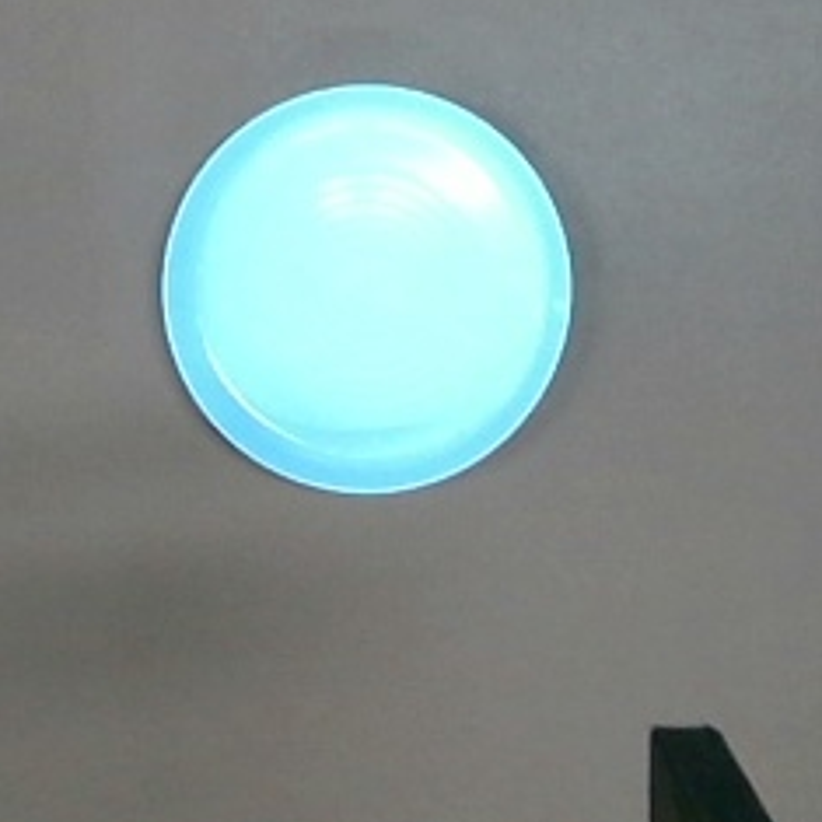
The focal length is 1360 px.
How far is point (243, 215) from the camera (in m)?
0.626
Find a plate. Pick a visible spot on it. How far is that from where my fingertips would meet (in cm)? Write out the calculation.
Where the fingertips would meet: at (252, 757), depth ≈ 16.4 cm
Plate: at (369, 292), depth ≈ 62.8 cm
Forward = object depth − fingertip depth = 62.8 − 16.4 = 46.4 cm
Right of the fingertips ≈ 2.4 cm
Down from the fingertips ≈ -4.7 cm
Total distance = √(forward² + right² + down²) = √(46.4² + 2.4² + (-4.7)²) = 46.7 cm
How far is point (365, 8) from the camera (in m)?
0.628
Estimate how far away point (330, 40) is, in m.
0.628
